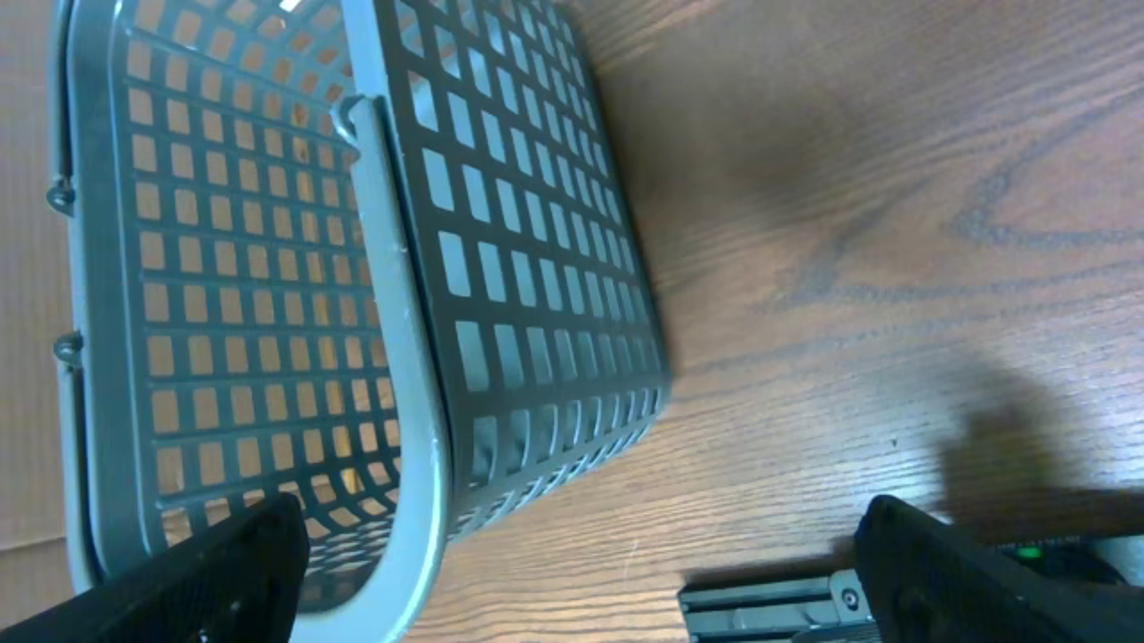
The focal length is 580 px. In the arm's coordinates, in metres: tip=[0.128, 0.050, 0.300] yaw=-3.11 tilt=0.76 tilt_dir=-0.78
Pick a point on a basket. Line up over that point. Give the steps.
Basket: at (367, 342)
Spot straight below the gripper: (851, 409)
Gap right in the picture ≈ -0.309 m
Gap up in the picture ≈ 0.041 m
Picture right, in the arm's axes = (cos(yaw), sin(yaw)) = (cos(-3.11), sin(-3.11)) = (-1.000, -0.032)
Picture up, in the arm's axes = (-sin(yaw), cos(yaw)) = (0.032, -1.000)
Move = gap right · picture right + gap up · picture up = -0.309 · (-1.000, -0.032) + 0.041 · (0.032, -1.000) = (0.310, -0.031) m
Target = tip + move = (0.128, 0.050) + (0.310, -0.031) = (0.438, 0.019) m
Distance to move = √(0.310² + (-0.031)²) = 0.312 m
Lined up before the move (within 0.02 m)? 0.312 ≥ 0.02, so no
